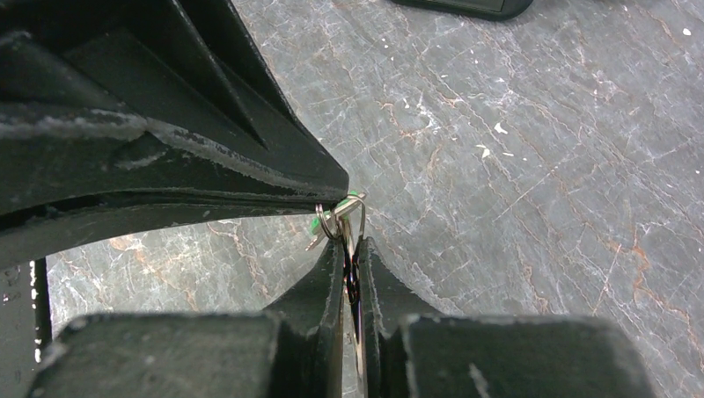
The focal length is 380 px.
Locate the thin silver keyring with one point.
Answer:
(341, 216)

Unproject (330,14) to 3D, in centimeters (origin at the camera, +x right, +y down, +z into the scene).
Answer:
(-1.9, -16.3, 33.5)

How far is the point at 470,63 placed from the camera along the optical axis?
0.320 m

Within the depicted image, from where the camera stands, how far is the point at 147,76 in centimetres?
8.3

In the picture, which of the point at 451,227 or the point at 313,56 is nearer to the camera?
the point at 451,227

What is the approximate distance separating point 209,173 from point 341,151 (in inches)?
8.55

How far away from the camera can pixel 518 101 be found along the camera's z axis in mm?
308

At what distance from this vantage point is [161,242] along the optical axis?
10.69 inches

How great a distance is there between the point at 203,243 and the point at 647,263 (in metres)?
0.318

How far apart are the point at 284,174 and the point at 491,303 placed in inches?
8.23

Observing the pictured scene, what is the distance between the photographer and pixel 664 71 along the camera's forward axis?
31.8 cm

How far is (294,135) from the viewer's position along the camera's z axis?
0.119 meters

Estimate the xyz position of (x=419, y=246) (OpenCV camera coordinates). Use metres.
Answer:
(0.048, 0.034, 0.271)

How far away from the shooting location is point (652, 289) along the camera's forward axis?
0.860ft

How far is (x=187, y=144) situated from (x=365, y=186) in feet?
0.721

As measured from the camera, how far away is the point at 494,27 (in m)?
0.332

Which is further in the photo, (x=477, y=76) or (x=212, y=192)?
(x=477, y=76)

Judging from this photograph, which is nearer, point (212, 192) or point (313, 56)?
point (212, 192)
